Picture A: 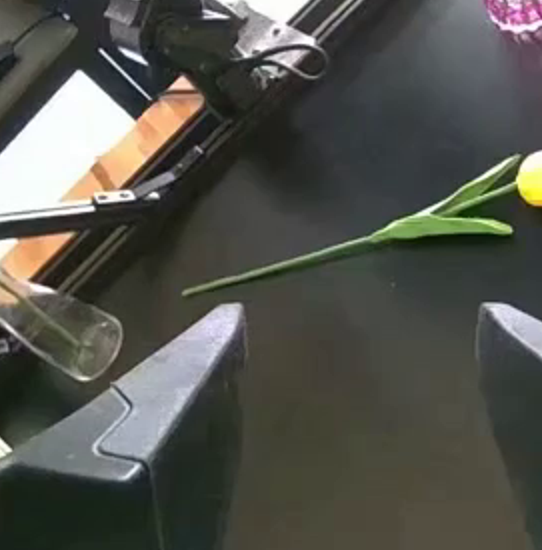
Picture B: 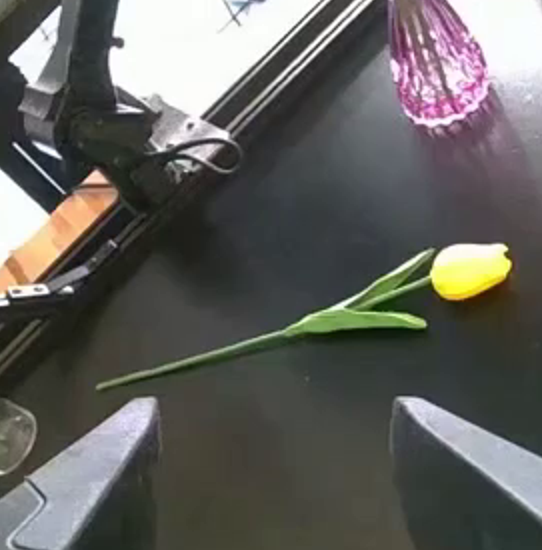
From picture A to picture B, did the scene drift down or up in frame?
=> down
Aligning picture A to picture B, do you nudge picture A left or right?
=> left
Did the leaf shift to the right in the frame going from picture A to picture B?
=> no
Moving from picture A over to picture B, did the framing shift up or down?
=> up
